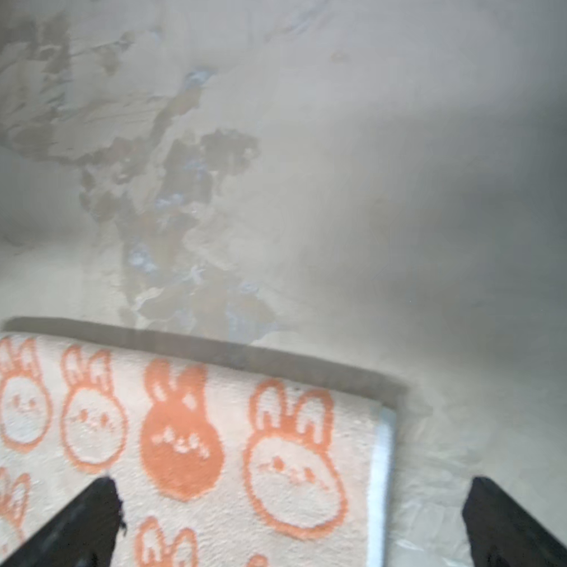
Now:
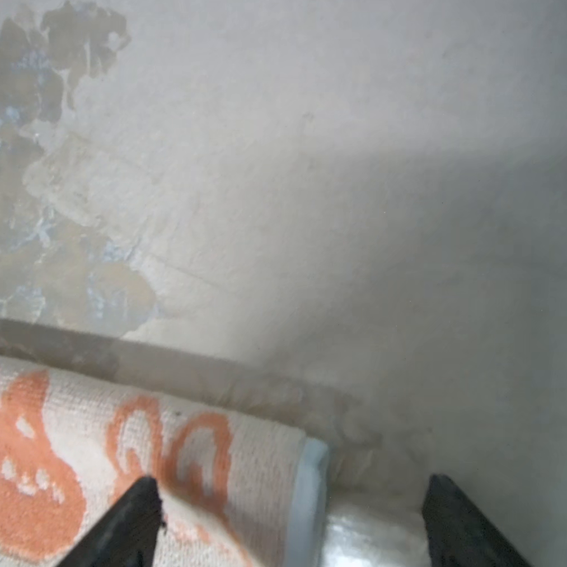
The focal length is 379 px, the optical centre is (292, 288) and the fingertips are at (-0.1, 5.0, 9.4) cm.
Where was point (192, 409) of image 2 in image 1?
[306, 387]
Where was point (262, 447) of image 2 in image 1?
[354, 409]
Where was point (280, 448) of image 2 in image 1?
[366, 410]
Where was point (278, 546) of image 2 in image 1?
[364, 483]
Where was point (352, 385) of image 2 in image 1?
[411, 374]
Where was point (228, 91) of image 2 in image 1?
[325, 185]
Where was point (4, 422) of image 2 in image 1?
[174, 398]
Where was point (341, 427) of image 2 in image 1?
[404, 402]
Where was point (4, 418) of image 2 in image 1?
[175, 396]
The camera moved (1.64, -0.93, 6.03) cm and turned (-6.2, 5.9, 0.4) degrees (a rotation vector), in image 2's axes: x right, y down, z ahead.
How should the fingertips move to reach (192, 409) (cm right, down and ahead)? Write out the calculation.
Same point in image 1: (306, 387)
Lens distortion: small
Without the rotation = (306, 387) rotated by (6.2, -5.9, -0.4) degrees = (268, 344)
Parallax in x = 268 - 192 = 76 px
Pixels from centre = 268 - 292 = -24 px
Depth = (focal length · move right - pixels from centre · move ahead) / parallax = (379 · 1.64 - (-24) · 6.03) / 76 = (621.56 - (-144.72)) / 76 = 766.28 / 76 = 10.1 cm
Right of the camera ≈ -2.7 cm
Down from the camera ≈ 3.0 cm
From the fingertips = (right, down, depth) - fingertips = (-2.7, 3.0, 10.1) - (-0.1, 5.0, 9.4) = (-2.6, -2.0, 0.7) cm
Would the fingertips close on that exact spot? no
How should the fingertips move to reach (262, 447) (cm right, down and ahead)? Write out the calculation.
Same point in image 1: (354, 409)
Lens distortion: small
Without the rotation = (354, 409) rotated by (6.2, -5.9, -0.4) degrees = (314, 364)
Parallax in y = 364 - 447 = -83 px
Pixels from centre = 364 - 288 = 76 px
Depth = (focal length · move down - pixels from centre · move ahead) / parallax = (379 · (-0.93) - 76 · 6.03) / (-83) = (-352.47 - 458.28) / (-83) = -810.75 / (-83) = 9.8 cm
Right of the camera ≈ -0.8 cm
Down from the camera ≈ 3.8 cm
From the fingertips = (right, down, depth) - fingertips = (-0.8, 3.8, 9.8) - (-0.1, 5.0, 9.4) = (-0.7, -1.2, 0.4) cm
Would the fingertips close on that exact spot? maybe
